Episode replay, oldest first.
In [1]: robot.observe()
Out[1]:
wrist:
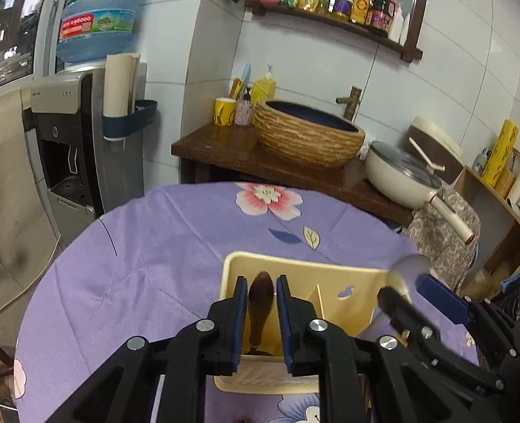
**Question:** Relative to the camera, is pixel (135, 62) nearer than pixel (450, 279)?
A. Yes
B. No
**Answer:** A

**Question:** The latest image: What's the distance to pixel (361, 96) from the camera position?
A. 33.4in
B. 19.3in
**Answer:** A

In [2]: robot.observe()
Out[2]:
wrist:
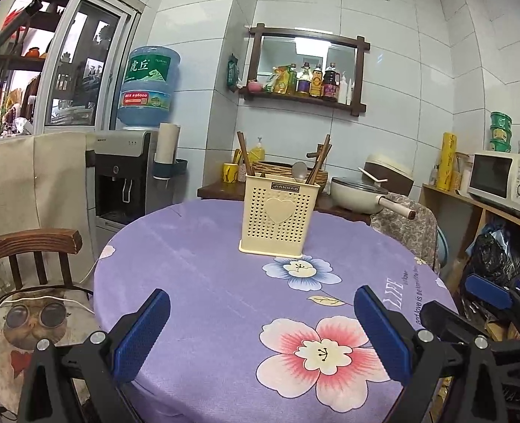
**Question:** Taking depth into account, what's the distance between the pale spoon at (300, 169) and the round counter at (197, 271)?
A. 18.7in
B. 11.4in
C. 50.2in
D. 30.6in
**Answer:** B

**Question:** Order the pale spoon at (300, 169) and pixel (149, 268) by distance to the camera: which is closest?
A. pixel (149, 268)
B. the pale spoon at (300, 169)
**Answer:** A

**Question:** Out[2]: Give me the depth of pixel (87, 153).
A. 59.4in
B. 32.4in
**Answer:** B

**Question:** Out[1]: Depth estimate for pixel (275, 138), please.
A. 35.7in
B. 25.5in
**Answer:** B

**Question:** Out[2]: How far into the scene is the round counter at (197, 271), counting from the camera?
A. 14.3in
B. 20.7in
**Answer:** A

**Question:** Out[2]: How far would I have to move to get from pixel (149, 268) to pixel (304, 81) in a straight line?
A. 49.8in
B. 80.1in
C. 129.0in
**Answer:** A

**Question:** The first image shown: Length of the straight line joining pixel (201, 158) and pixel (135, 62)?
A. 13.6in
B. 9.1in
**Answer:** A

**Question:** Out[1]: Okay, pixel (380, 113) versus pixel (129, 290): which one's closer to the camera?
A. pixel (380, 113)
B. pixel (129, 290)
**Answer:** B

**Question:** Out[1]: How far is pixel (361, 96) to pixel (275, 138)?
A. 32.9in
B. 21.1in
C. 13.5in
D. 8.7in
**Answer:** B

